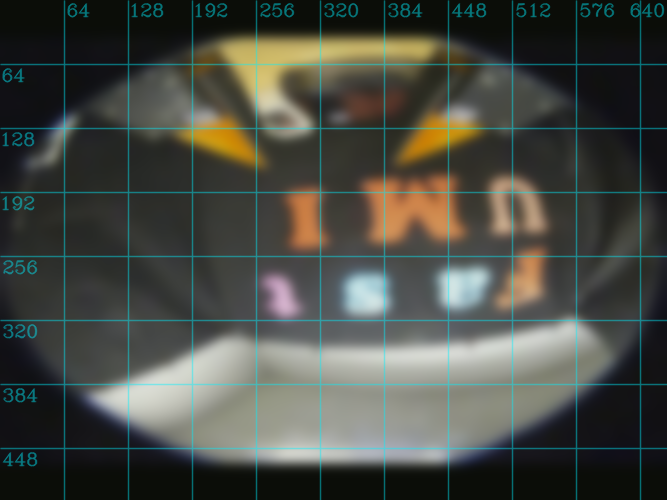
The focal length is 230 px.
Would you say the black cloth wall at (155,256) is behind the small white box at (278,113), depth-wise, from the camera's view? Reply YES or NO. YES
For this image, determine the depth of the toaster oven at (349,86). I'd say 42.9 cm.
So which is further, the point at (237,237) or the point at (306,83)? It would be the point at (237,237).
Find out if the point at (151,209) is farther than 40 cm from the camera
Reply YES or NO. YES
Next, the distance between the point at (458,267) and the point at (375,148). Around 72.6 cm.
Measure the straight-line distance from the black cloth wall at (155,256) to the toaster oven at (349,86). Approximately 124.5 cm.
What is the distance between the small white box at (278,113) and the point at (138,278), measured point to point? Around 113.3 cm, point to point.
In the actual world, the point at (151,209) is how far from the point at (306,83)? 103.6 cm
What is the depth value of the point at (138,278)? 86.0 cm from the camera.
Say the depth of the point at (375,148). 88.2 cm, roughly.
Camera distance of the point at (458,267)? The depth is 94.2 cm.
